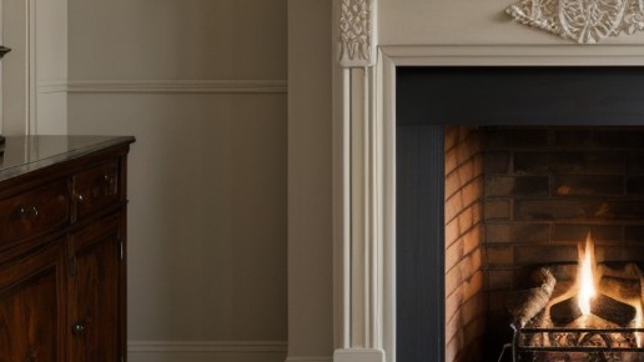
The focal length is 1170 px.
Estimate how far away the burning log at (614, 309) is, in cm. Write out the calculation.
Opposite edges: (593, 304), (634, 319)
Real span ≈ 15.2 cm
Apparent span = √((634 - 593)² + (319 - 304)²) = 44 px
Distance from the camera = focal length · real span / apparent span = 1170 · 15.2 / 44 = 404.2 cm
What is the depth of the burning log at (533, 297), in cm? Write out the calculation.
Opposite edges: (551, 269), (518, 328)
Real span ≈ 23.8 cm
Apparent span = √((551 - 518)² + (328 - 269)²) = 68 px
Distance from the camera = focal length · real span / apparent span = 1170 · 23.8 / 68 = 409.5 cm
